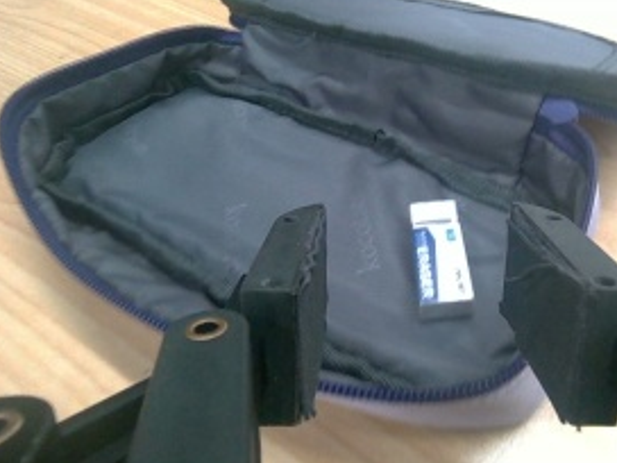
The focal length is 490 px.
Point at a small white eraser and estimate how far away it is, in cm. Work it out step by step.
Pixel: (445, 287)
Opposite edges: (416, 262), (466, 256)
Size in the image = sqrt((466 - 416)^2 + (262 - 256)^2) = 50 px
True size ≈ 1.7 cm
Distance from the camera = focal length * true size / size in the image = 490 * 1.7 / 50 = 16.7 cm
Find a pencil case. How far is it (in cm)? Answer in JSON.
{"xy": [382, 96], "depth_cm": 22.2}
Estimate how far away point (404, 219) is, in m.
0.190
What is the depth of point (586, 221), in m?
0.143
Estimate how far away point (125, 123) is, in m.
0.228
